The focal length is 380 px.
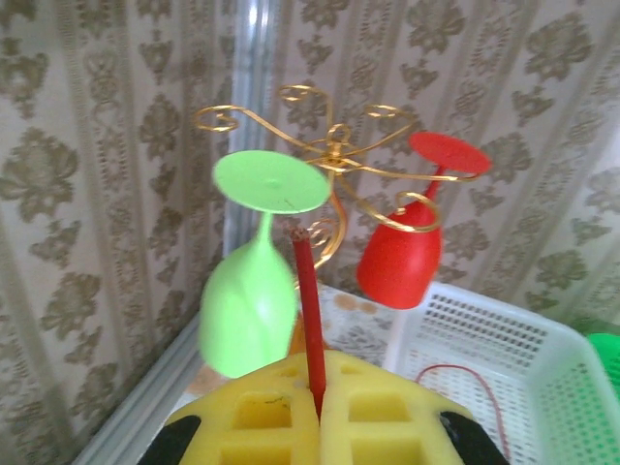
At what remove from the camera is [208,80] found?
0.454m

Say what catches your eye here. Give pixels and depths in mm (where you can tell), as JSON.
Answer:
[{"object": "upright red strand", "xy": [308, 310]}, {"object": "green goblet", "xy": [250, 310], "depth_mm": 282}, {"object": "gilt wire rack", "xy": [334, 145]}]

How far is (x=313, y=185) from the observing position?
250 mm

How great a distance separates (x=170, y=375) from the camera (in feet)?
1.587

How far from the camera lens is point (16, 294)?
0.291 meters

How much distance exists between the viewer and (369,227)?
611mm

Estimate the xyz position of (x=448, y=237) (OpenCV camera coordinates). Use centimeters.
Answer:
(20.7, 0.7, 58.0)

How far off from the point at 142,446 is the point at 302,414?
43.3 centimetres

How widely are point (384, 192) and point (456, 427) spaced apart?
0.530 m

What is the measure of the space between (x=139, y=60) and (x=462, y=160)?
0.302 m

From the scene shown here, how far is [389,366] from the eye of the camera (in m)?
0.417

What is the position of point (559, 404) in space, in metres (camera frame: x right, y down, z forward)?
(0.319, 0.222, 0.484)

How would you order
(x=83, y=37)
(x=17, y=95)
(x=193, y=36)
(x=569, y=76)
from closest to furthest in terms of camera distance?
1. (x=17, y=95)
2. (x=83, y=37)
3. (x=193, y=36)
4. (x=569, y=76)

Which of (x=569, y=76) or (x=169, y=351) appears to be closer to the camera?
(x=569, y=76)

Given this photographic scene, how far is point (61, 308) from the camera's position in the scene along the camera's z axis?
34.0 centimetres

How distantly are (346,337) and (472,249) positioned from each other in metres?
0.236

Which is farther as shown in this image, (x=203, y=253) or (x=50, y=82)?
(x=203, y=253)

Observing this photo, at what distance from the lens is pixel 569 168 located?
0.481m
